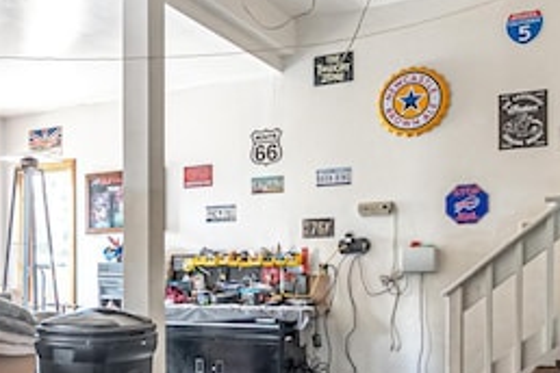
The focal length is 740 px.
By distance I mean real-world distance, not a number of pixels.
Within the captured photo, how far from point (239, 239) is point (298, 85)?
147 centimetres

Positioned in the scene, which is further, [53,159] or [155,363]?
[53,159]

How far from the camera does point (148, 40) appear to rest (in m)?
4.40

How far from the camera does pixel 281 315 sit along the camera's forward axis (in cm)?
609

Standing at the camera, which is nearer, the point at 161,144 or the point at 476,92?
the point at 161,144

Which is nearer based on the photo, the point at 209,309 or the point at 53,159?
the point at 209,309

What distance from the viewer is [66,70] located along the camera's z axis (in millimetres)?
6862

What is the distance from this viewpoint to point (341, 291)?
6.52m

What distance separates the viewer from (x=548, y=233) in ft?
17.9

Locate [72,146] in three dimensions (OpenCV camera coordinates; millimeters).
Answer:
(-2325, -462, 8143)

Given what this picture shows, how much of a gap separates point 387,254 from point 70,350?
3422mm

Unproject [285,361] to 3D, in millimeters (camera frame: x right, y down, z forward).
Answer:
(37, 1433, 6065)

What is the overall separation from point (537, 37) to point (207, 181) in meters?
2.94

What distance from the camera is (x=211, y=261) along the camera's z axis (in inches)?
271

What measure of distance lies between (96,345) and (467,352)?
3.46 metres

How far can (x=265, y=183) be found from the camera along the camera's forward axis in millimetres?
6930

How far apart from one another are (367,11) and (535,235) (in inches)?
92.1

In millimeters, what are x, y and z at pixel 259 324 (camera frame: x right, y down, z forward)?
(-177, 1138, 6099)

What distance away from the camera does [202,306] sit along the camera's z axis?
6.35m

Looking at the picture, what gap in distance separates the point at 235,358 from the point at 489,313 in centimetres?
201

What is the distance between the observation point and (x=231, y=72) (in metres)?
6.96

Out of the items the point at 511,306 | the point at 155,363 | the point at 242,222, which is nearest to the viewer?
the point at 155,363

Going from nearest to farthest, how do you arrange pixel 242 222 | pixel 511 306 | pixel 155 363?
pixel 155 363 → pixel 511 306 → pixel 242 222
